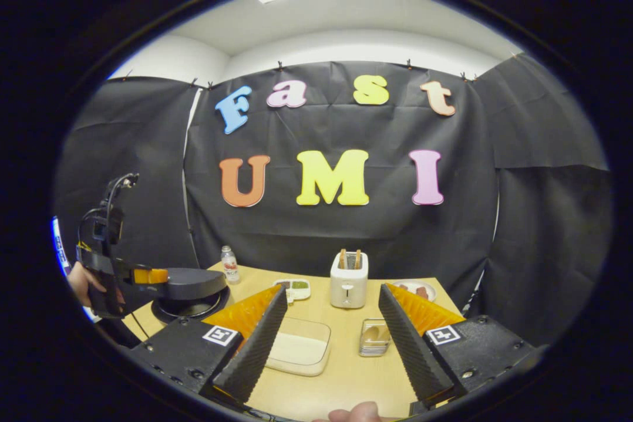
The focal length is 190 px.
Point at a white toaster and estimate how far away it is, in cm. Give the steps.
Position in the image: (347, 277)
Endpoints: (330, 279), (367, 280)
Apparent size = √((367 - 330)² + (280 - 279)²) = 37 px
Actual size ≈ 11.9 cm
Depth = focal length × actual size / apparent size = 190 × 11.9 / 37 = 61.1 cm
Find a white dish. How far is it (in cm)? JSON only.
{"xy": [412, 283], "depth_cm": 70.5}
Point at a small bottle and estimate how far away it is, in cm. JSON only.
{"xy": [226, 254], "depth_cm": 68.2}
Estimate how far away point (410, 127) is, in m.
0.835
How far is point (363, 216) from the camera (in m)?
0.902
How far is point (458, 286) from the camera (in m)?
0.839
